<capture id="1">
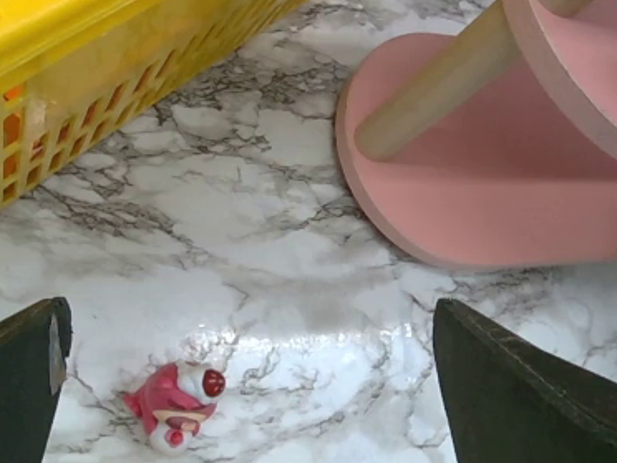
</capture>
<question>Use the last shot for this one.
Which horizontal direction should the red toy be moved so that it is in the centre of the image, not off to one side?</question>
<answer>right</answer>
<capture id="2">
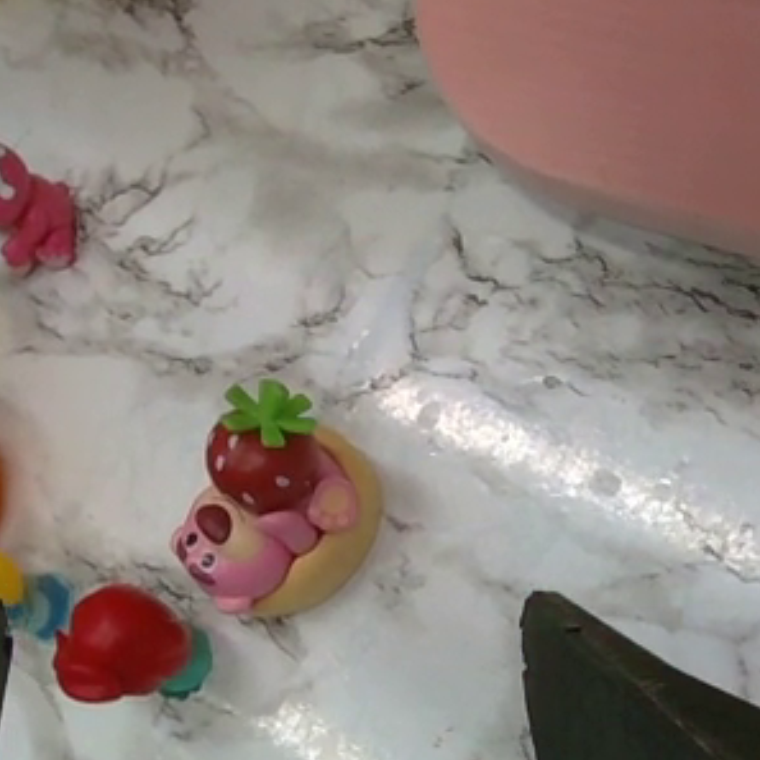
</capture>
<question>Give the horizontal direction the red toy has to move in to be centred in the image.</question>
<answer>right</answer>
